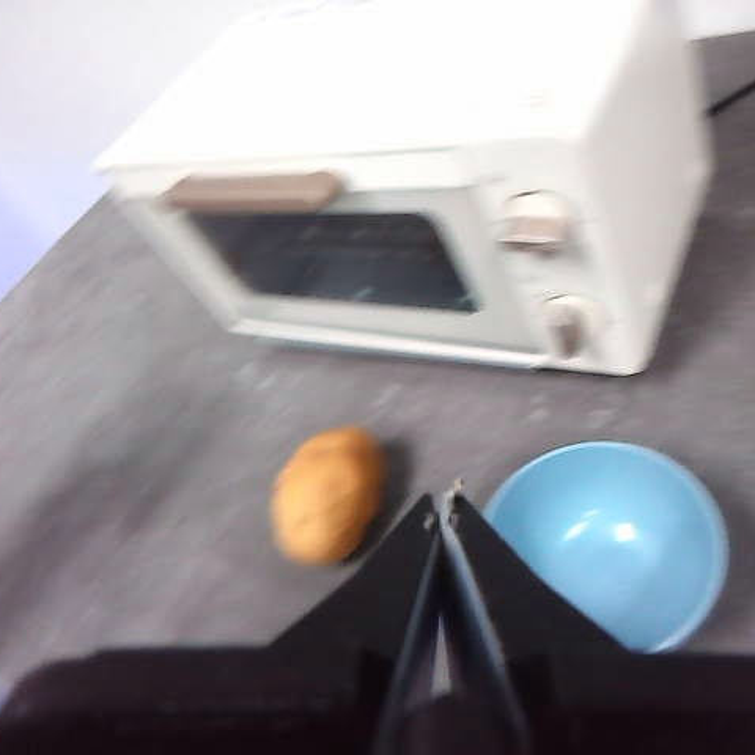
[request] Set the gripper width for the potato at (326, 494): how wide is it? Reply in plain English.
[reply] Best guess: 69 mm.
